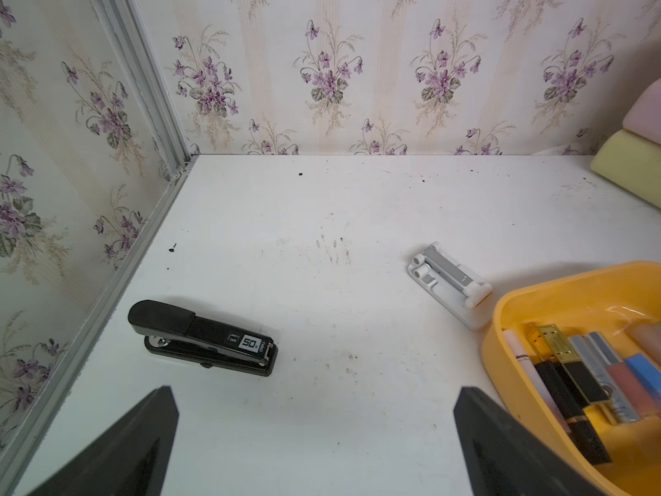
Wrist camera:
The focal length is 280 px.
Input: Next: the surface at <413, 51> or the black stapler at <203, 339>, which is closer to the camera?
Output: black stapler at <203, 339>
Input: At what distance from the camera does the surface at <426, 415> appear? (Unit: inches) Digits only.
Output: 10.7
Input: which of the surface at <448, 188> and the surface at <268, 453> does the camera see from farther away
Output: surface at <448, 188>
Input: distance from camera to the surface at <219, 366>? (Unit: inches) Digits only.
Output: 11.6
